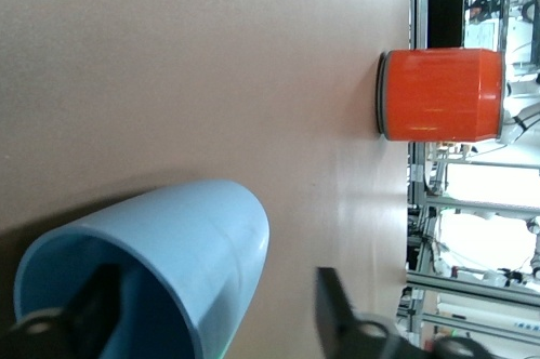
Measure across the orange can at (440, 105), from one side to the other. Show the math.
Physical size: about 15.9 cm
Opposite edges: (440, 49), (440, 141)
Size in pixels = 141 - 49 = 92 px
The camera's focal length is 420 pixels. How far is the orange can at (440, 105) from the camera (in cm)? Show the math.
Distance from the camera = focal length * physical size / size in pixels = 420 * 15.9 / 92 = 72.6 cm
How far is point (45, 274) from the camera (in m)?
0.155
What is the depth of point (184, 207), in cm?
17.1
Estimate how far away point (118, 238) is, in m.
0.132
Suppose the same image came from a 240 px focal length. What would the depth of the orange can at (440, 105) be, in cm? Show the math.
Distance from the camera = focal length * physical size / size in pixels = 240 * 15.9 / 92 = 41.5 cm
